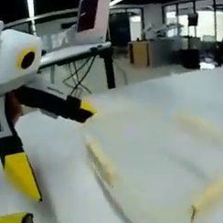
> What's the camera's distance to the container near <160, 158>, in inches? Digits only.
10.4
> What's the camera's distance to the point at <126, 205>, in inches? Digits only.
7.7
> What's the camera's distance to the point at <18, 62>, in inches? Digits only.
7.7
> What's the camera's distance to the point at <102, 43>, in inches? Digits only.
22.9
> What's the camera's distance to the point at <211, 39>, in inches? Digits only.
175.3
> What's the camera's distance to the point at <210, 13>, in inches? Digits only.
172.0
